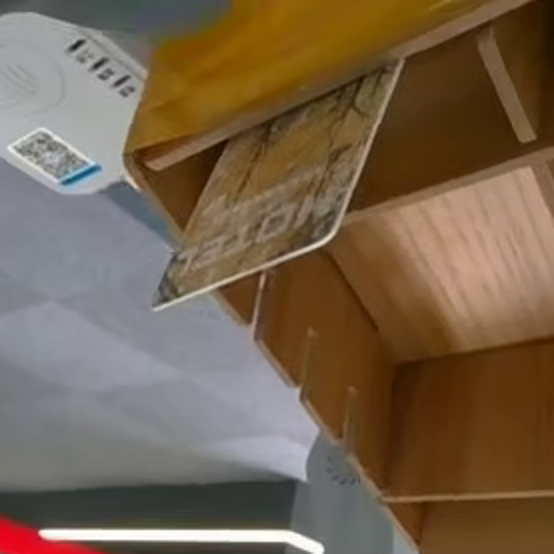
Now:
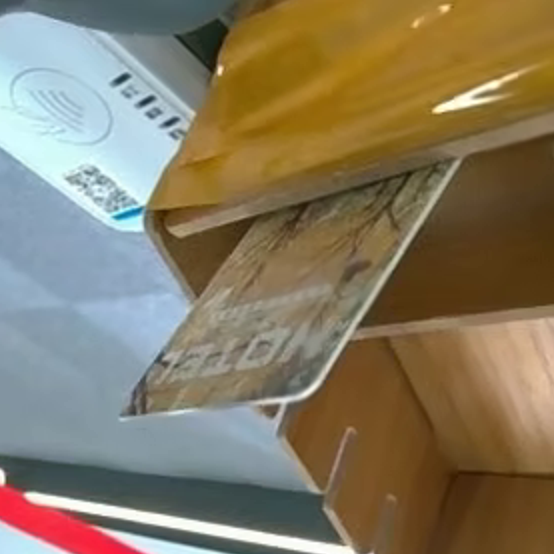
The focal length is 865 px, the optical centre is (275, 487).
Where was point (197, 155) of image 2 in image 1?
[164, 98]
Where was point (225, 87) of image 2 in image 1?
[174, 40]
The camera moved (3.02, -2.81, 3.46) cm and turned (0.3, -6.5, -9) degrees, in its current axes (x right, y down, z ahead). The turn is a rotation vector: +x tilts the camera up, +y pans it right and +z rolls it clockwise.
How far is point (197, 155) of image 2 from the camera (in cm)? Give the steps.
In image 1: (164, 98)
Lens distortion: small
Without the rotation = (164, 98) rotated by (-0.3, 6.5, 9) degrees = (324, 100)
Disparity in x = 324 − 197 = 127 px
Pixels from centre = 324 − 275 = 49 px
Depth = (focal length × move right − pixels from centre × move ahead) / disparity = (865 × 3.02 − 49 × 3.46) / 127 = (2612.3 − 169.54) / 127 = 2442.76 / 127 = 19.2 cm
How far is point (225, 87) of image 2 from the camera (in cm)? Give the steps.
In image 1: (174, 40)
Lens distortion: small
Without the rotation = (174, 40) rotated by (-0.3, 6.5, 9) degrees = (343, 44)
Disparity in x = 343 − 225 = 118 px
Pixels from centre = 343 − 275 = 68 px
Depth = (focal length × move right − pixels from centre × move ahead) / disparity = (865 × 3.02 − 68 × 3.46) / 118 = (2612.3 − 235.28) / 118 = 2377.02 / 118 = 20.1 cm
